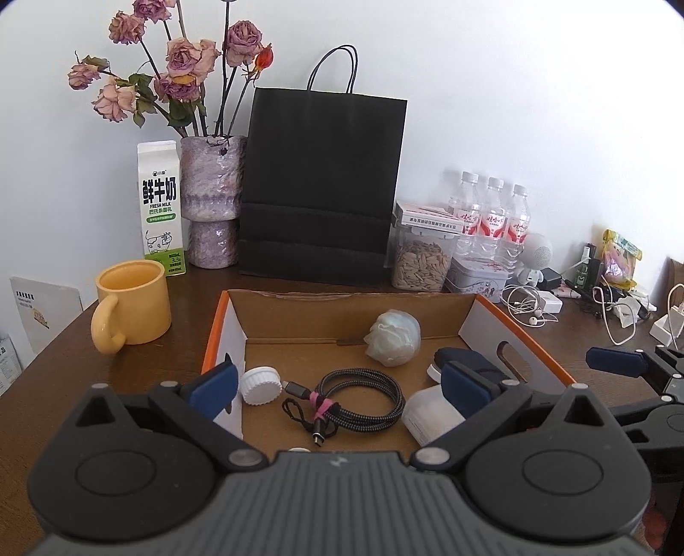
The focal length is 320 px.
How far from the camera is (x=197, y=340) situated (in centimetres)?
36.2

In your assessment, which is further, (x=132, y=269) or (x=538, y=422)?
(x=132, y=269)

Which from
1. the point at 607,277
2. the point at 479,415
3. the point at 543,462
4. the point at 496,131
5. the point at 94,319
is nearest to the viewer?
the point at 543,462

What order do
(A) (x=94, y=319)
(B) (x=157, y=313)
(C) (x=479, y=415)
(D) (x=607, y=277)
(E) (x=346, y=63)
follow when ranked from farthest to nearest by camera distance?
(D) (x=607, y=277) > (E) (x=346, y=63) > (B) (x=157, y=313) > (A) (x=94, y=319) > (C) (x=479, y=415)

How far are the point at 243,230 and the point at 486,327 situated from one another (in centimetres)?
41.1

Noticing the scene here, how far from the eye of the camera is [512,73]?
49.4 centimetres

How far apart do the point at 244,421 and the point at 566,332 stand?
548mm

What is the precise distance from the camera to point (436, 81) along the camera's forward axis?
0.515 metres

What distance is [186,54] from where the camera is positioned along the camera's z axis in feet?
1.018

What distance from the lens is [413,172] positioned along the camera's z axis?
1.946ft

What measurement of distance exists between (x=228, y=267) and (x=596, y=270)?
85.0 centimetres

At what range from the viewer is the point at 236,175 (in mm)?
501

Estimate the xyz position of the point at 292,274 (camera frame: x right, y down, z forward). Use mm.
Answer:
(-83, -20, 553)

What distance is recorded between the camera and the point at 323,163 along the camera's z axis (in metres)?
0.485

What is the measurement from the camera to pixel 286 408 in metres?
0.281

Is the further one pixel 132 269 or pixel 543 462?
pixel 132 269

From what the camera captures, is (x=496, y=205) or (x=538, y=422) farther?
(x=496, y=205)

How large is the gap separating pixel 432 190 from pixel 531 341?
0.397 meters

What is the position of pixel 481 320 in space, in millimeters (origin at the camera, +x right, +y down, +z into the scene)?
(187, 45, 392)

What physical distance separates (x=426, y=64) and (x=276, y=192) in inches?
15.39

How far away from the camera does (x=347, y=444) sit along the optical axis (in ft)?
0.830

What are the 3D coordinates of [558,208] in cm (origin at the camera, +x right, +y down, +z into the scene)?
(52.1, -18.5, 61.5)

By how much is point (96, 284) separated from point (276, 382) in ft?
0.813
